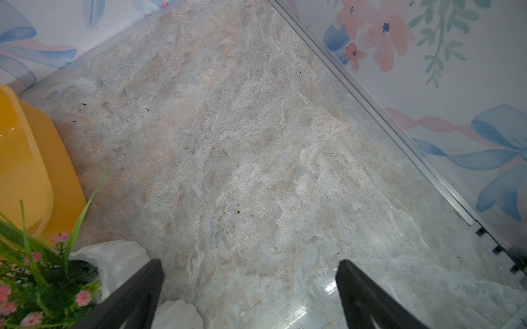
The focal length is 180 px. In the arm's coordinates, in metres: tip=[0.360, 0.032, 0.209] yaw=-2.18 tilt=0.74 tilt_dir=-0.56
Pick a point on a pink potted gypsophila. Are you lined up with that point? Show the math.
Pink potted gypsophila: pixel (50, 287)
Spot straight below the gripper: (258, 236)
Error right in the picture ≈ -0.187 m
Error up in the picture ≈ -0.033 m
Picture right, in the arm's axes = (cos(yaw), sin(yaw)) = (cos(-2.18), sin(-2.18)) = (-0.572, -0.820)
Picture up, in the arm's axes = (-sin(yaw), cos(yaw)) = (0.820, -0.572)
Move = error right · picture right + error up · picture up = -0.187 · (-0.572, -0.820) + (-0.033) · (0.820, -0.572) = (0.080, 0.172) m
New position = tip + move = (0.360, 0.032) + (0.080, 0.172) = (0.440, 0.204) m
Distance to move = √(0.080² + 0.172²) = 0.190 m
Lined up (within 0.02 m)? 0.190 ≥ 0.02, so no
